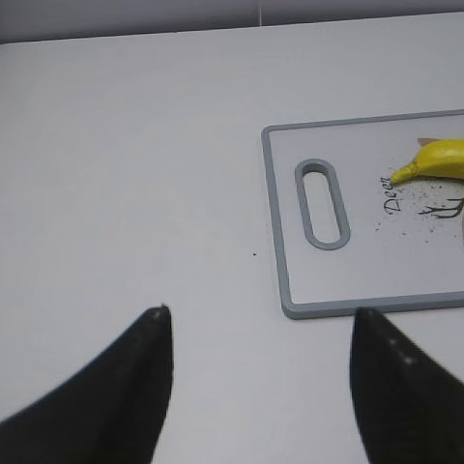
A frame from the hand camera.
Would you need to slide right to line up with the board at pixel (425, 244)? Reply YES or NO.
YES.
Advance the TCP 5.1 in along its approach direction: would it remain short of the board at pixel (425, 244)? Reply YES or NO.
YES.
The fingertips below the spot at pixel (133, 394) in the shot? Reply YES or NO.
NO.
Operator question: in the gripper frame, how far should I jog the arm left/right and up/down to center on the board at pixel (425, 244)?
Right: 5.6 in / down: 3.6 in.
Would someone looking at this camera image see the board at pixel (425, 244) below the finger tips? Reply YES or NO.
NO.
